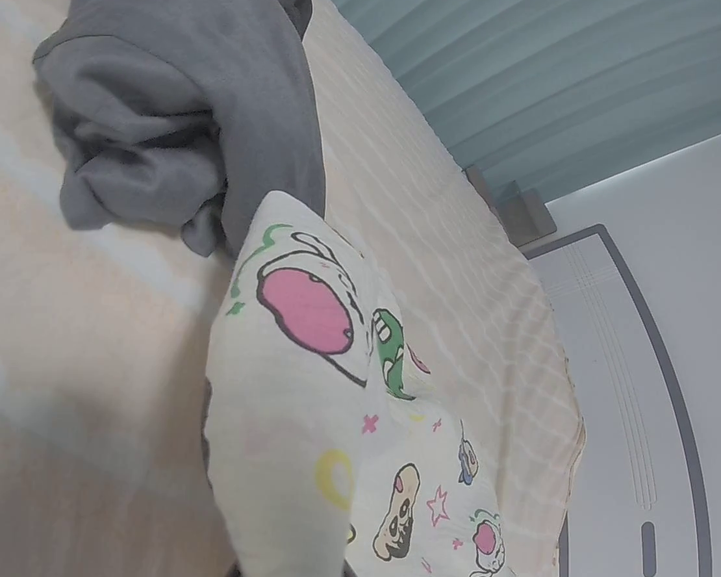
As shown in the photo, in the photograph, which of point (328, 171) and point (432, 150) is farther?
point (432, 150)

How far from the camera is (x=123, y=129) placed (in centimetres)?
10.0

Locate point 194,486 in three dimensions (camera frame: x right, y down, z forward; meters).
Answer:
(-0.062, 0.075, 0.103)

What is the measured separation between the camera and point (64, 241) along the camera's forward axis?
0.328 feet

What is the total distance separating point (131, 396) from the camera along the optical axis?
0.325 feet

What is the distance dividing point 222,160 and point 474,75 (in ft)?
5.081

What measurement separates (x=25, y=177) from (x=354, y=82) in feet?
1.925

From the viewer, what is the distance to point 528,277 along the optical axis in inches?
38.91

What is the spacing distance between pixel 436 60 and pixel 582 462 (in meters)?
1.528

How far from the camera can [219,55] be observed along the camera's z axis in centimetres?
11.3

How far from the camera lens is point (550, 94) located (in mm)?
1338

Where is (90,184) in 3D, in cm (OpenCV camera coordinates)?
(-10.2, -4.6, 10.5)

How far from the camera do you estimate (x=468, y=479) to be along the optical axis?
19.1 cm

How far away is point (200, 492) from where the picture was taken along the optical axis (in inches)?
4.07

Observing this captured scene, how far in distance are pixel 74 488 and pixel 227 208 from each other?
0.124 meters

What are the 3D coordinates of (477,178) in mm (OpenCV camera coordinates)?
(582, -547, 1663)

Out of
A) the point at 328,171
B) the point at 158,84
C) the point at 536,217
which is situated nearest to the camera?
the point at 158,84

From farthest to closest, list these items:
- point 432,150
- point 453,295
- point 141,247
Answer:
point 432,150, point 453,295, point 141,247

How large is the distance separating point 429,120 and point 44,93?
5.242 ft

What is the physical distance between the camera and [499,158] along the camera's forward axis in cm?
164.1

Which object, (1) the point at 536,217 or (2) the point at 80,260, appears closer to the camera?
(2) the point at 80,260

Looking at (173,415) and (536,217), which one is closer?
(173,415)

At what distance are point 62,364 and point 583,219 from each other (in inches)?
73.39
